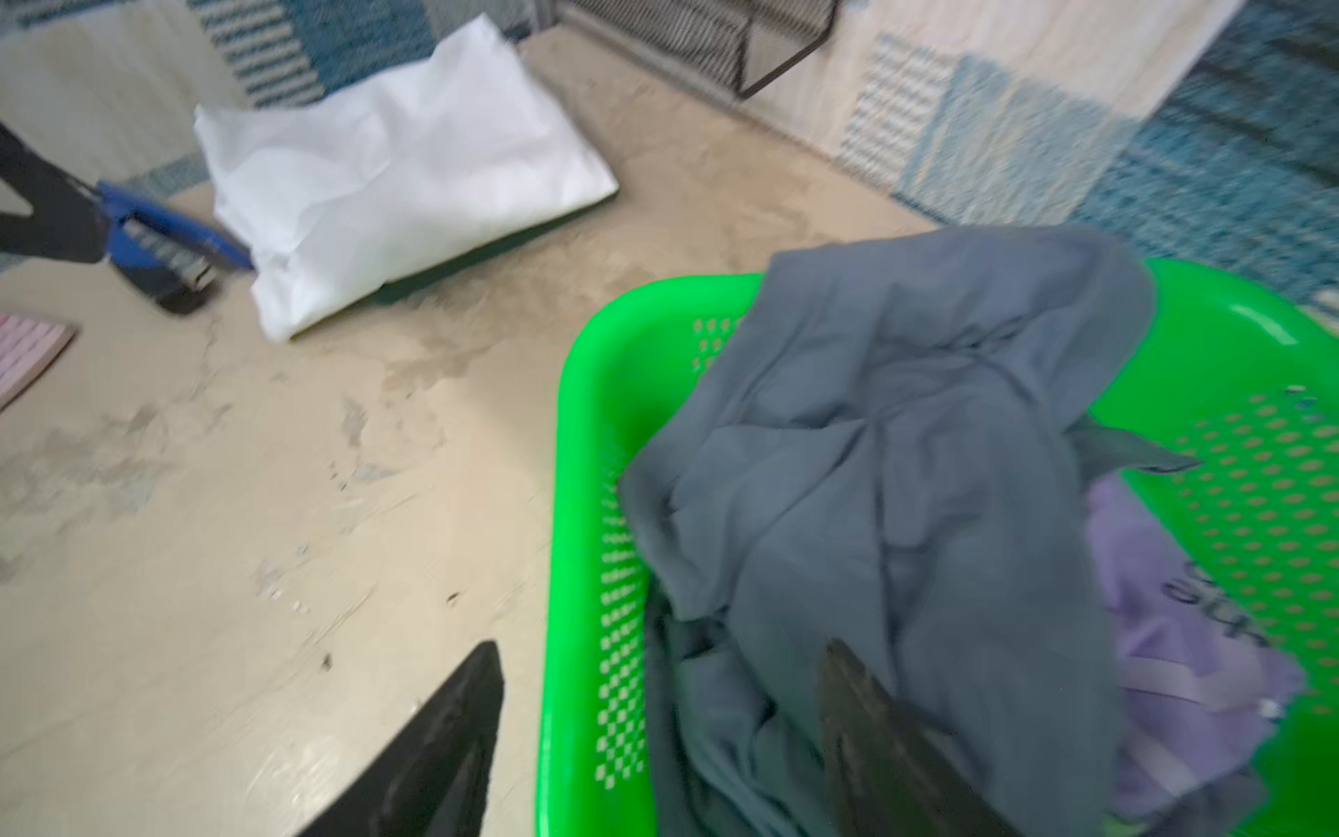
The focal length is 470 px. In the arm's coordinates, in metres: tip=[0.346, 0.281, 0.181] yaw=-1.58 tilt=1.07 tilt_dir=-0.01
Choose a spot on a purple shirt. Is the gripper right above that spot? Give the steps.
Purple shirt: pixel (1174, 653)
Where the gripper would land: (652, 722)
Offset right in the picture ~ 0.209 m
Offset up in the picture ~ 0.019 m
Picture right, in the arm's axes = (cos(yaw), sin(yaw)) = (cos(-1.58), sin(-1.58)) = (-0.009, -1.000)
Picture up, in the arm's axes = (-sin(yaw), cos(yaw)) = (1.000, -0.009)
Move = offset right * picture right + offset up * picture up = 0.209 * (-0.009, -1.000) + 0.019 * (1.000, -0.009) = (0.017, -0.209) m
New position = tip + move = (0.346, 0.281) + (0.017, -0.209) = (0.363, 0.072) m
Length of the move = sqrt(0.017**2 + (-0.209)**2) = 0.210 m
Lined up (within 0.02 m)? 0.210 >= 0.02, so no
